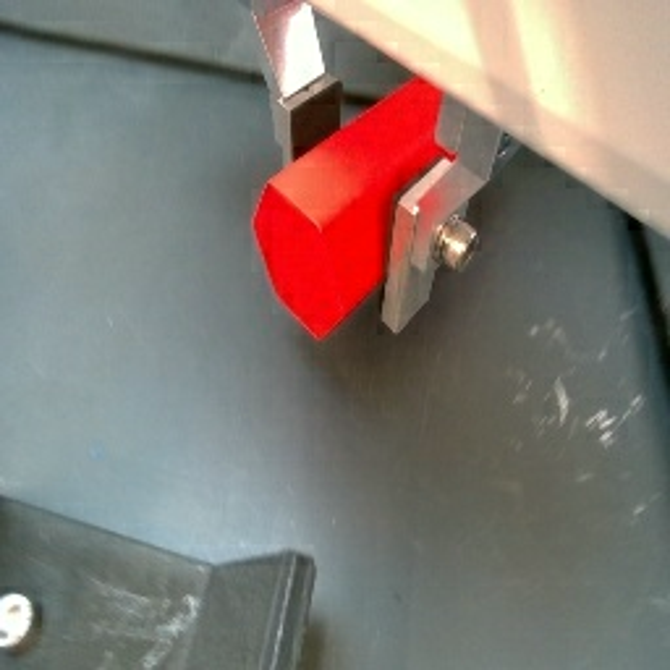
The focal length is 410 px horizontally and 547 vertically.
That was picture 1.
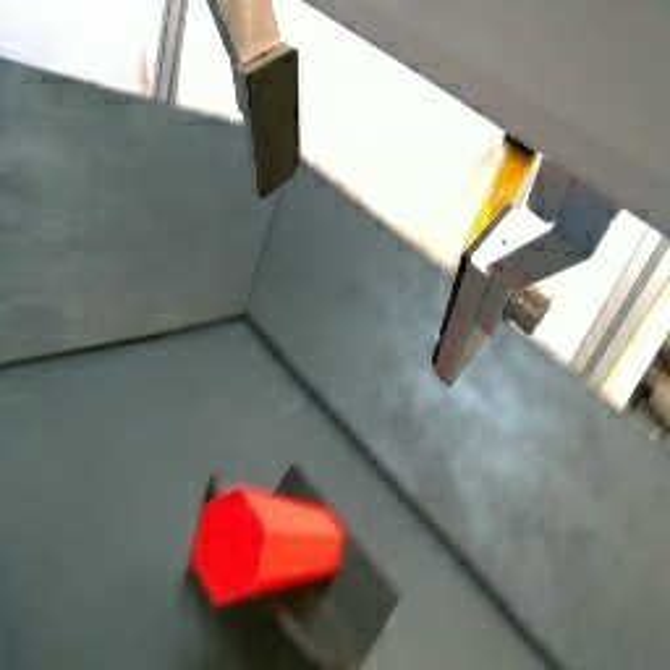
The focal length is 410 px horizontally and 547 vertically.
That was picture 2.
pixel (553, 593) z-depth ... 38.5 cm
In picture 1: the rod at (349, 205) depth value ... 11.3 cm
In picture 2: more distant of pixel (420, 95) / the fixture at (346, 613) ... pixel (420, 95)
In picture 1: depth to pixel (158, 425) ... 14.3 cm
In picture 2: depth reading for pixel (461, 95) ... 7.6 cm
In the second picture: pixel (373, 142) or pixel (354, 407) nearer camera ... pixel (354, 407)
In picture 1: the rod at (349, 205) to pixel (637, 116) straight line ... 6.7 cm
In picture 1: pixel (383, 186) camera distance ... 12.0 cm
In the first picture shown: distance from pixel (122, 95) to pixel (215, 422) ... 18.6 cm
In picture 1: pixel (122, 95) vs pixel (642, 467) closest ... pixel (642, 467)
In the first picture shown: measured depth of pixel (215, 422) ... 14.5 cm
